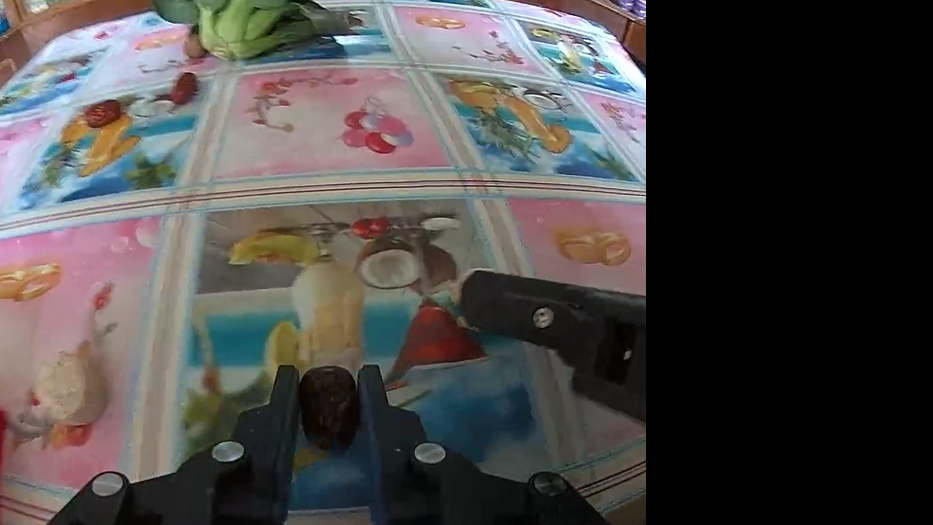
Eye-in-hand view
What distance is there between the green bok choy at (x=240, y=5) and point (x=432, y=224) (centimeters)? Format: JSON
{"answer_cm": 22.5}
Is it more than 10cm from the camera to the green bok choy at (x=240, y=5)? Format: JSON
{"answer": true}
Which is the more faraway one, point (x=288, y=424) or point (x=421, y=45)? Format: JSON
{"answer": "point (x=421, y=45)"}
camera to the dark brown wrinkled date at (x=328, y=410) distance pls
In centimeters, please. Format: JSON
{"answer_cm": 10.7}
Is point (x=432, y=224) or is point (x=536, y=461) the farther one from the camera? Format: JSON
{"answer": "point (x=432, y=224)"}
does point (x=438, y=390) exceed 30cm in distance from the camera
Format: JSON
{"answer": false}
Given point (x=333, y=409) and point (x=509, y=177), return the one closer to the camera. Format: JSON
{"answer": "point (x=333, y=409)"}
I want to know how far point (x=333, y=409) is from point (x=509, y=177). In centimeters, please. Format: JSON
{"answer_cm": 15.4}
